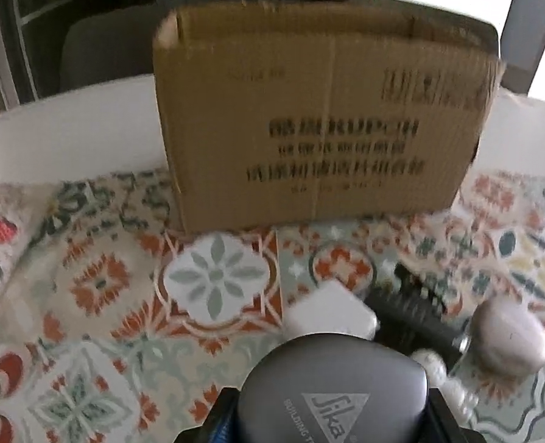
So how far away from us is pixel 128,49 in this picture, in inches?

23.8 inches

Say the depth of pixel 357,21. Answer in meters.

0.320 meters

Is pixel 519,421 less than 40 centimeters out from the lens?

yes

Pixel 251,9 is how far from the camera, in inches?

11.9 inches

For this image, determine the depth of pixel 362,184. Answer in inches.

11.0 inches

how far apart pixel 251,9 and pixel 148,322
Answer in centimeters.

27.4 centimeters

